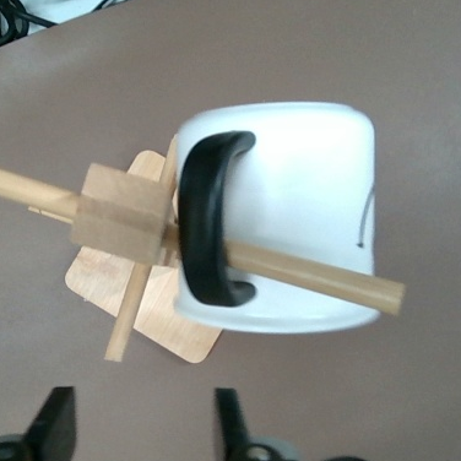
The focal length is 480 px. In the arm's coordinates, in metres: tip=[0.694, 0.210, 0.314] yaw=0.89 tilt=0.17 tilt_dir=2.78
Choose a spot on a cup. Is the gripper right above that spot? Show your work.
Cup: at (280, 212)
Spot straight below the gripper: (181, 335)
Gap right in the picture ≈ 0.051 m
Gap up in the picture ≈ 0.075 m
Picture right, in the arm's axes = (cos(yaw), sin(yaw)) = (cos(0.89), sin(0.89)) = (0.629, 0.777)
Picture up, in the arm's axes = (-sin(yaw), cos(yaw)) = (-0.777, 0.629)
Move = gap right · picture right + gap up · picture up = 0.051 · (0.629, 0.777) + 0.075 · (-0.777, 0.629) = (-0.026, 0.087) m
New position = tip + move = (0.694, 0.210) + (-0.026, 0.087) = (0.668, 0.297) m
Length of the move = √((-0.026)² + 0.087²) = 0.091 m
Lined up (within 0.02 m)? 0.091 ≥ 0.02, so no
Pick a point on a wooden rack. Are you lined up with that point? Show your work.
Wooden rack: at (128, 226)
Spot straight below the gripper: (181, 335)
Gap right in the picture ≈ 0.000 m
Gap up in the picture ≈ 0.067 m
Picture right, in the arm's axes = (cos(yaw), sin(yaw)) = (cos(0.89), sin(0.89)) = (0.629, 0.777)
Picture up, in the arm's axes = (-sin(yaw), cos(yaw)) = (-0.777, 0.629)
Move = gap right · picture right + gap up · picture up = 0.000 · (0.629, 0.777) + 0.067 · (-0.777, 0.629) = (-0.052, 0.042) m
New position = tip + move = (0.694, 0.210) + (-0.052, 0.042) = (0.642, 0.252) m
Length of the move = √((-0.052)² + 0.042²) = 0.067 m
Lined up (within 0.02 m)? 0.067 ≥ 0.02, so no
